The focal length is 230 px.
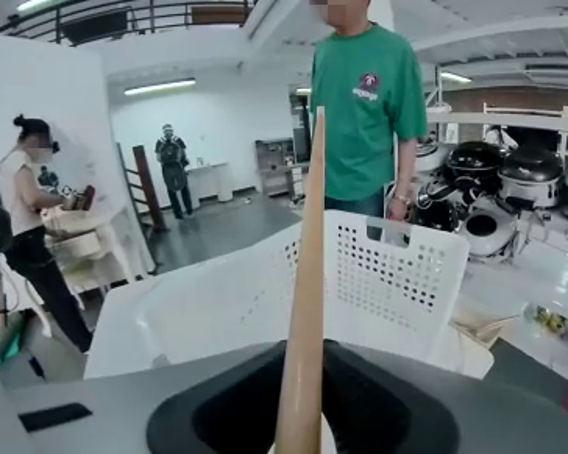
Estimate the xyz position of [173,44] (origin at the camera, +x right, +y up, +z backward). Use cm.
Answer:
(-150.2, 236.7, -252.8)

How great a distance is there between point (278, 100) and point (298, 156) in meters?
1.22

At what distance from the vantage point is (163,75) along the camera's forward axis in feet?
11.31

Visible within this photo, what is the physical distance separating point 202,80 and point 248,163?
1759 millimetres

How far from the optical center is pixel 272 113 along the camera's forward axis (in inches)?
172.76

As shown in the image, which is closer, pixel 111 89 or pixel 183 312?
pixel 183 312

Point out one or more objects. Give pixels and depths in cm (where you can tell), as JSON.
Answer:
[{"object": "container", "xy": [392, 266], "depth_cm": 35.6}, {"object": "hanger", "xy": [303, 334]}]

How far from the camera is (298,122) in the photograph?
465.2 centimetres

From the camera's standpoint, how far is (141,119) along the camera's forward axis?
3.56 m

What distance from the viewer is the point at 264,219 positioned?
340.2 cm

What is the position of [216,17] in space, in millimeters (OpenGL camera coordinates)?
(-1028, 2909, -2631)

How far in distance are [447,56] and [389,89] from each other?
3.489ft

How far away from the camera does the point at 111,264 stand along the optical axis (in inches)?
69.39

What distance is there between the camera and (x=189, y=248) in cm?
267.6

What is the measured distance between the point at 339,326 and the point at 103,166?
2080mm

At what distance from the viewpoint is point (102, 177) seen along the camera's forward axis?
1.66m

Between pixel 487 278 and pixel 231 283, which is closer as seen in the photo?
pixel 231 283

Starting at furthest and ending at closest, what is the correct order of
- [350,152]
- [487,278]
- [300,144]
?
[300,144] > [487,278] > [350,152]
